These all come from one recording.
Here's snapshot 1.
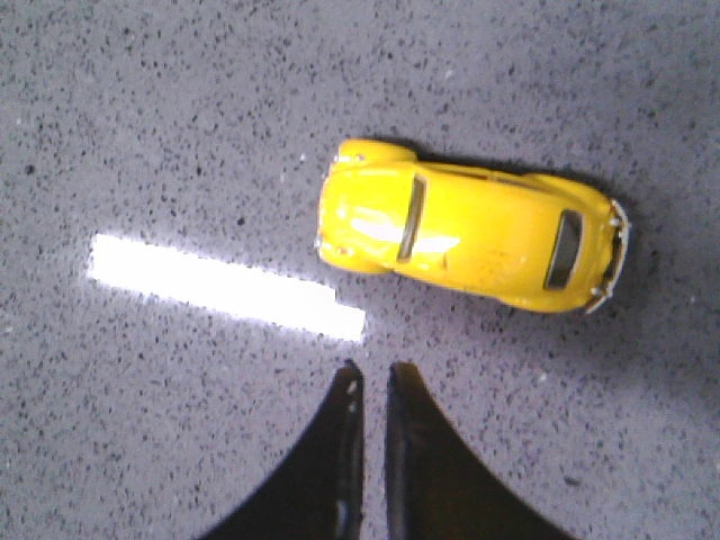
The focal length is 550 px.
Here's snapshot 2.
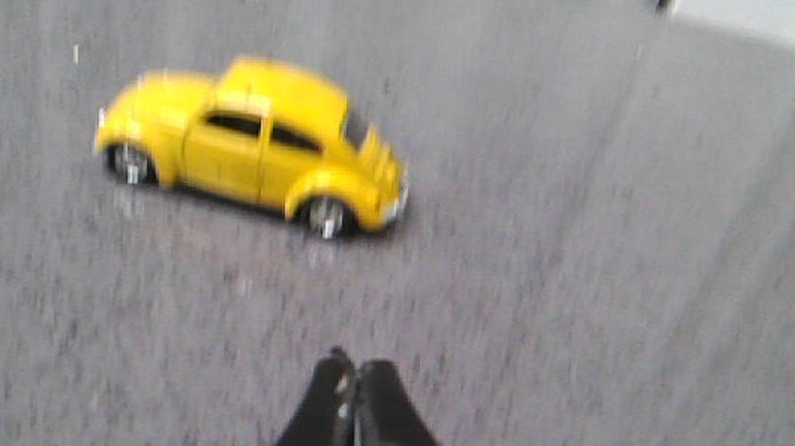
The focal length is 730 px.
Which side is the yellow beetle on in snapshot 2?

left

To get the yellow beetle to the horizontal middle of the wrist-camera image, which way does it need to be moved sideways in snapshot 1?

left

